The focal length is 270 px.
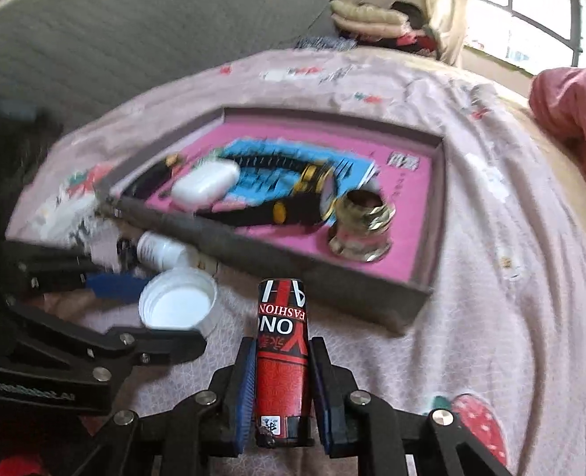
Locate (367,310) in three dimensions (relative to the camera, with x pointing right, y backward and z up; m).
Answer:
(0.040, -0.137, -0.037)

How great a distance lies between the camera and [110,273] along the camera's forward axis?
0.14m

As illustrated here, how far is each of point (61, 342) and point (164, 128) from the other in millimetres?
395

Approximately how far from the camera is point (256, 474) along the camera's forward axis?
8.7 cm

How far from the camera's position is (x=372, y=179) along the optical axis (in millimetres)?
237

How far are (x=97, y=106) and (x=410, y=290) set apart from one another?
2.726ft

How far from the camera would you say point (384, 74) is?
1.960ft

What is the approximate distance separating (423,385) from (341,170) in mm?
195

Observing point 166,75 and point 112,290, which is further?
point 166,75

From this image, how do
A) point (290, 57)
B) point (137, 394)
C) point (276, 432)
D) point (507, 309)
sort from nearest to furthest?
point (276, 432) → point (137, 394) → point (507, 309) → point (290, 57)

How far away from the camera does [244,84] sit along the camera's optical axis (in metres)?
0.55

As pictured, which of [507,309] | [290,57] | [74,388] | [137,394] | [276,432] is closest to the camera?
[74,388]

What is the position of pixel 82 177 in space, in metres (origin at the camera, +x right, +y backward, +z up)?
(-0.299, -0.301, 0.100)

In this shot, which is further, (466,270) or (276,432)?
(466,270)

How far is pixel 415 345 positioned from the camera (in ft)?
0.43

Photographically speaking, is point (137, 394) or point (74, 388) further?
point (137, 394)

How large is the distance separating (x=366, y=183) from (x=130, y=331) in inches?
8.27

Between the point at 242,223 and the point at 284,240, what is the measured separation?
0.099ft

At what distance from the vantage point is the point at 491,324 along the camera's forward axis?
0.439 feet

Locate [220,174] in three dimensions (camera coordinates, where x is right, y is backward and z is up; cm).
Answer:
(-5.9, -21.7, 5.4)

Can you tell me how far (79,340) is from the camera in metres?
0.08

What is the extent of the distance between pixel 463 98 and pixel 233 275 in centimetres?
69.1

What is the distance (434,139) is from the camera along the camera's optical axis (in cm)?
26.0
